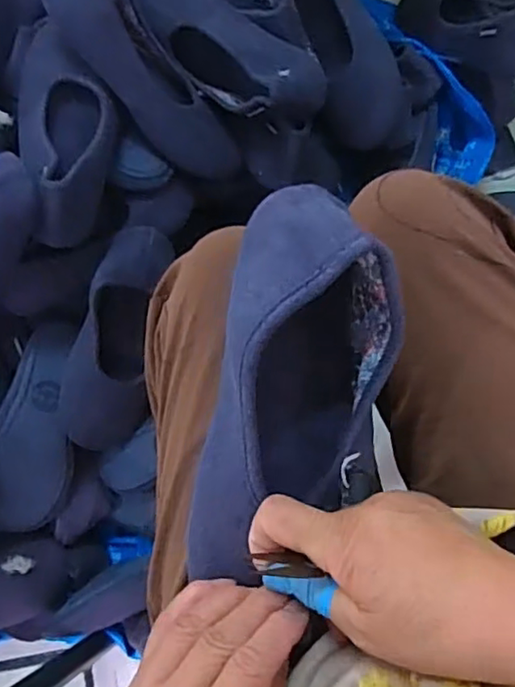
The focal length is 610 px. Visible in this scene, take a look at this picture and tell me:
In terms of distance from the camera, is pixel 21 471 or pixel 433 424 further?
pixel 21 471

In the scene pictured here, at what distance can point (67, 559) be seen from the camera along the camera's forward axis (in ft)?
2.495

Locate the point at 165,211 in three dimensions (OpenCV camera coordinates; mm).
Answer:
(-107, -154, 733)

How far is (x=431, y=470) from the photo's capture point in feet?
1.199

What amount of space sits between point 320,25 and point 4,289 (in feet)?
1.564

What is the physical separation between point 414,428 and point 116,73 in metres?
0.501

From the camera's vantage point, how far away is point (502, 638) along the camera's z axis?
8.99 inches

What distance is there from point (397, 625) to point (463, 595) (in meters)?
0.030

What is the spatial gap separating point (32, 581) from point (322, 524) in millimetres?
597

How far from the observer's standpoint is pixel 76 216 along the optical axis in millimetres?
631

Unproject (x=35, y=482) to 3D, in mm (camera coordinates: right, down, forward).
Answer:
(-255, 161, 703)

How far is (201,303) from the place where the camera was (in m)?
0.388

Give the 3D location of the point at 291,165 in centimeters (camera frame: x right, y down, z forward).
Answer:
(4.0, -20.1, 70.6)

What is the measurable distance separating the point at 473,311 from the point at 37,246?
18.12 inches

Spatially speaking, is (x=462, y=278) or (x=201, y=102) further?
(x=201, y=102)

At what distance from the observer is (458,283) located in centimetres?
35.5

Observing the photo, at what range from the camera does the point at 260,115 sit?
0.699 metres

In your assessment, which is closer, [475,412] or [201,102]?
[475,412]

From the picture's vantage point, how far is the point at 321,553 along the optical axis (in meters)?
0.265

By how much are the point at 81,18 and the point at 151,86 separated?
0.088 metres

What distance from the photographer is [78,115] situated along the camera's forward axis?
69.7 centimetres
